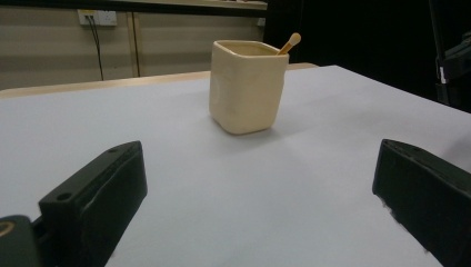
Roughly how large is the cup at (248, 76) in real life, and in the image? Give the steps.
Actual span ≈ 13.5 cm
Endpoints: (244, 132), (251, 41)
Span in the image = √((251 - 244)² + (132 - 41)²) = 91 px
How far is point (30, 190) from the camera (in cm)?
21.7
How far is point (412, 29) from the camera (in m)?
0.959
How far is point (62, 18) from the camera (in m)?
1.108
